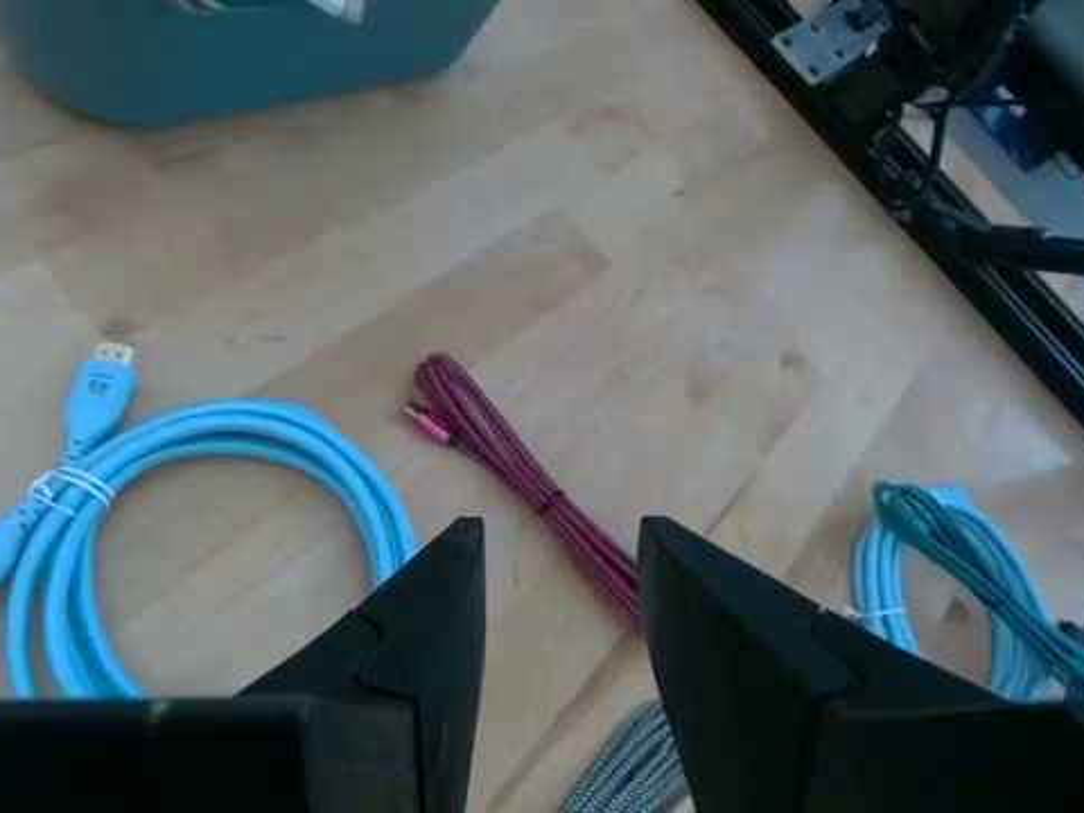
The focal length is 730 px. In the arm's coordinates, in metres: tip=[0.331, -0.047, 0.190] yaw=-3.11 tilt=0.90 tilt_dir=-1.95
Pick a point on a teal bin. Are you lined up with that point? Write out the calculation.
Teal bin: at (152, 64)
Spot straight below the gripper: (278, 676)
Gap right in the picture ~ -0.089 m
Gap up in the picture ~ 0.232 m
Picture right, in the arm's axes = (cos(yaw), sin(yaw)) = (cos(-3.11), sin(-3.11)) = (-1.000, -0.032)
Picture up, in the arm's axes = (-sin(yaw), cos(yaw)) = (0.032, -1.000)
Move = gap right * picture right + gap up * picture up = -0.089 * (-1.000, -0.032) + 0.232 * (0.032, -1.000) = (0.096, -0.229) m
Target = tip + move = (0.331, -0.047) + (0.096, -0.229) = (0.427, -0.276) m
Length of the move = sqrt(0.096**2 + (-0.229)**2) = 0.248 m
Lined up (within 0.02 m)? 0.248 >= 0.02, so no
